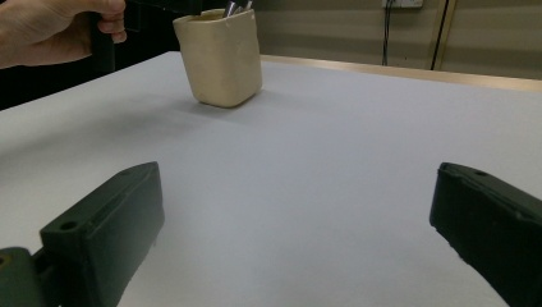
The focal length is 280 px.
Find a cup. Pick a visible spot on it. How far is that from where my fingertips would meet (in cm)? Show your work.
Where the fingertips would meet: pixel (292, 169), depth ≈ 11.2 cm
Cup: pixel (217, 39), depth ≈ 31.1 cm
Forward = object depth - fingertip depth = 31.1 - 11.2 = 19.9 cm
Right of the fingertips ≈ -6.8 cm
Down from the fingertips ≈ -13.5 cm
Distance = √(forward² + right² + down²) = √(19.9² + (-6.8)² + (-13.5)²) = 25.0 cm
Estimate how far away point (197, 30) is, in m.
0.314
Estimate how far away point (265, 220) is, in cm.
20.4
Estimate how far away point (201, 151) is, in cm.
28.9
